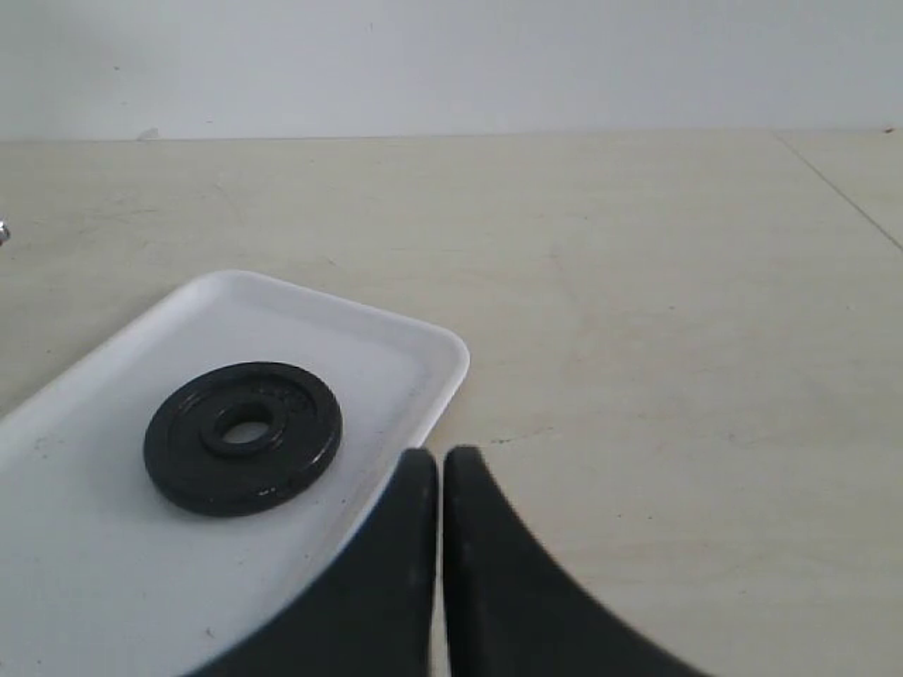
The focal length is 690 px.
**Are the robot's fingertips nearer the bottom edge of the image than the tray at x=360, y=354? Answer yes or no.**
Yes.

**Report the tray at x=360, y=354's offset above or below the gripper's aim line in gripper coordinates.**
Move the gripper 10 cm down.

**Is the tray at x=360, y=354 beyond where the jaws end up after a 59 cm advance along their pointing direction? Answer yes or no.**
no

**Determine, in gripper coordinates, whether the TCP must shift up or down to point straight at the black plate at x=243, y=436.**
Move the gripper down.

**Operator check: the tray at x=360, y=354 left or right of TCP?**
Left, that's it.

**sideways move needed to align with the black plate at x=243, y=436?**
Approximately 10 cm to the left.

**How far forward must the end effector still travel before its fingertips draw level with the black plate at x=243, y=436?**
About 21 cm, forward only.

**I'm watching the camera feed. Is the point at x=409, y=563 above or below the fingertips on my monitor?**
In the image, the point at x=409, y=563 is below the fingertips.

